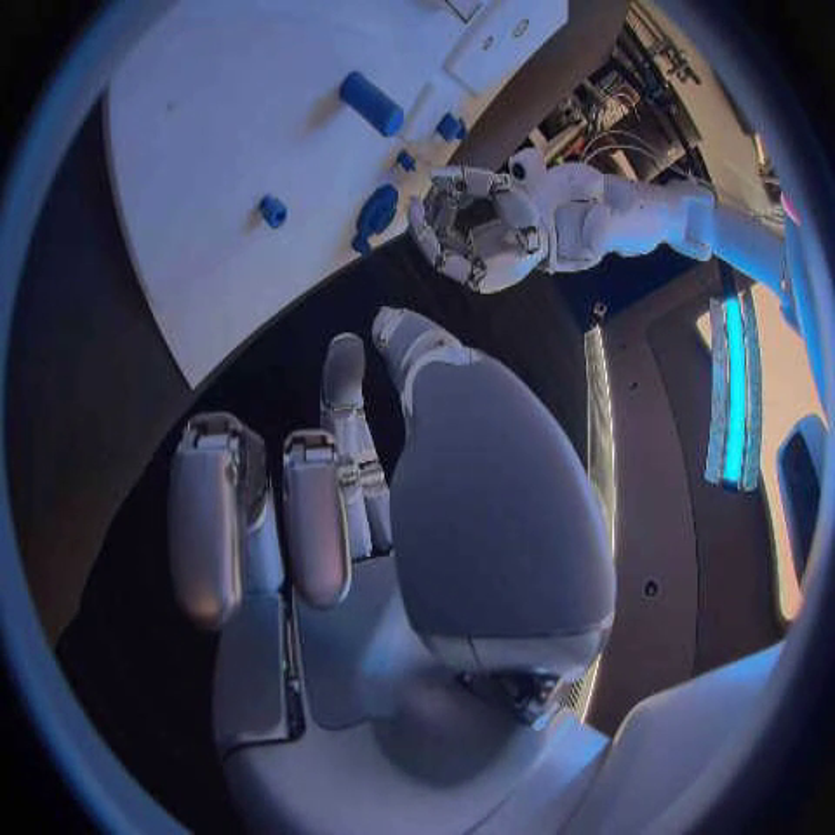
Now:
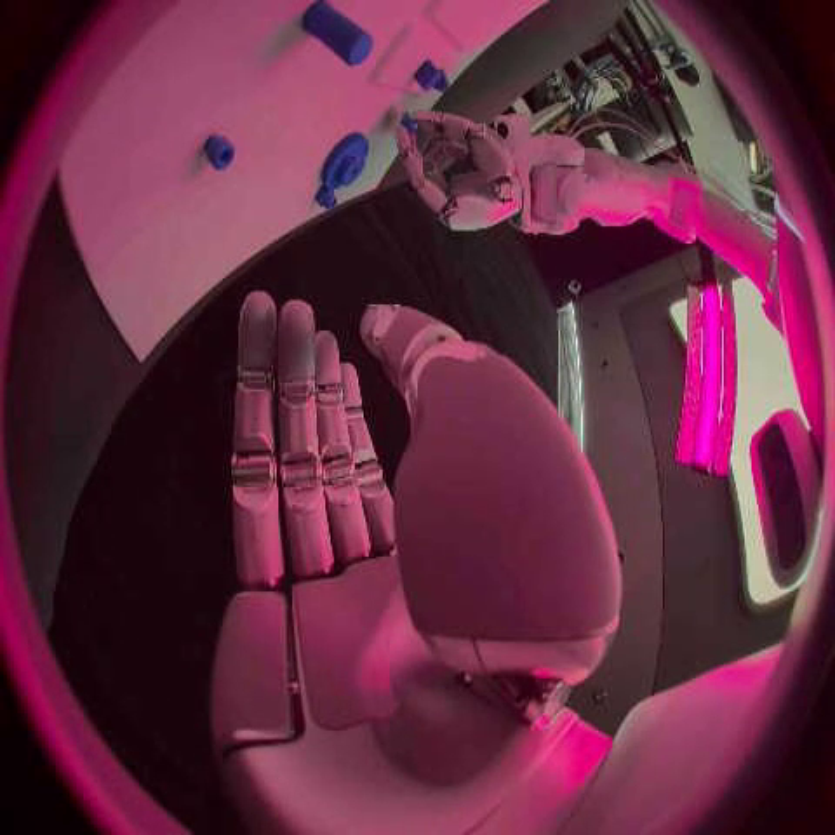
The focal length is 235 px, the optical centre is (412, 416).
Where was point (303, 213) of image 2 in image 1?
[342, 258]
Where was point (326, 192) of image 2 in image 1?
[361, 239]
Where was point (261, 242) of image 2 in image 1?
[305, 285]
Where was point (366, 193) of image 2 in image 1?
[396, 237]
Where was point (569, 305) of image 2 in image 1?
[596, 328]
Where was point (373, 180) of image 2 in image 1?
[402, 226]
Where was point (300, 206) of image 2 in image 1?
[339, 252]
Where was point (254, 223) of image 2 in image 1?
[301, 269]
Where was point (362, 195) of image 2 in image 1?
[393, 239]
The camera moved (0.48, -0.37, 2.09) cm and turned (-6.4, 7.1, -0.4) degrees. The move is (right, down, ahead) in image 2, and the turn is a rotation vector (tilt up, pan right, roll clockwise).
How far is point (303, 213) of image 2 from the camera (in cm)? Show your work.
Same point in image 1: (342, 258)
Lens distortion: too large to triangulate
Estimated depth ≈ 21.9 cm
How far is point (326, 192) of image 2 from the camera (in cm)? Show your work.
Same point in image 1: (361, 239)
Lens distortion: too large to triangulate
Estimated depth ≈ 20.3 cm
